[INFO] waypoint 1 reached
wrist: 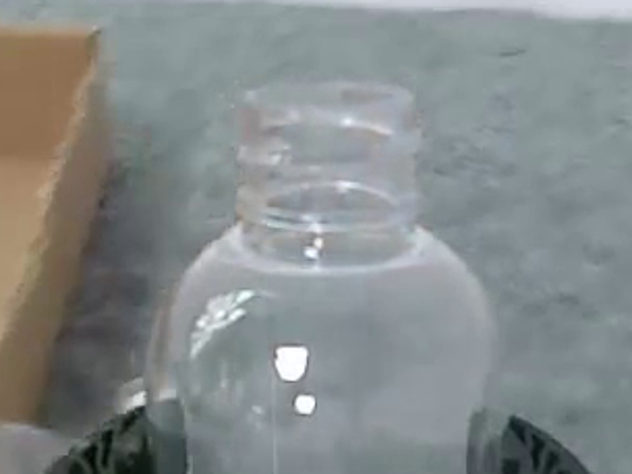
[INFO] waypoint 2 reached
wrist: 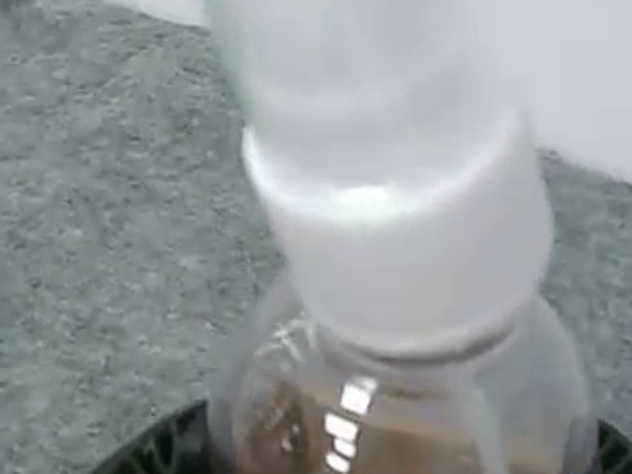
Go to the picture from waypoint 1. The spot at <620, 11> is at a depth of 45.6 cm.
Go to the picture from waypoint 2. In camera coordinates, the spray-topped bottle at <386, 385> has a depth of 10.2 cm.
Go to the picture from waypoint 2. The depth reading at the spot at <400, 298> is 9.3 cm.
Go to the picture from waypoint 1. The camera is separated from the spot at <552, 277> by 32.1 cm.
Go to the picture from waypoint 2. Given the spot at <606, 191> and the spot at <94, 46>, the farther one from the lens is the spot at <94, 46>.
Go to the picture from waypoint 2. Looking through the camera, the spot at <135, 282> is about 31.0 cm away.
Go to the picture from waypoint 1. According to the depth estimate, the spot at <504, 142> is 37.9 cm from the camera.
